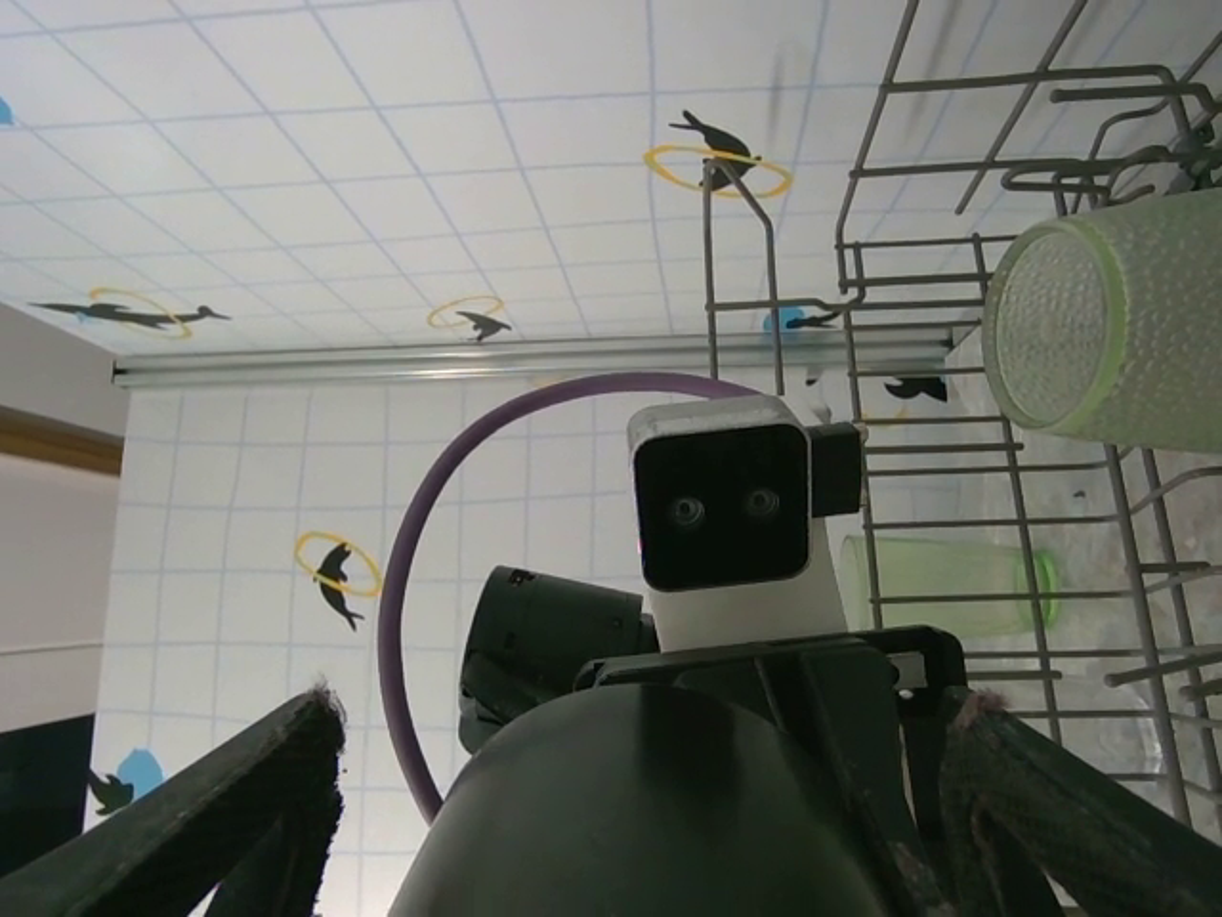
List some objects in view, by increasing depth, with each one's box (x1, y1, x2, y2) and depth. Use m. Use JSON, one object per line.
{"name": "light green plastic cup", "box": [981, 189, 1222, 453], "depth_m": 0.174}
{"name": "light green plastic cup", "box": [838, 535, 1060, 638], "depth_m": 0.535}

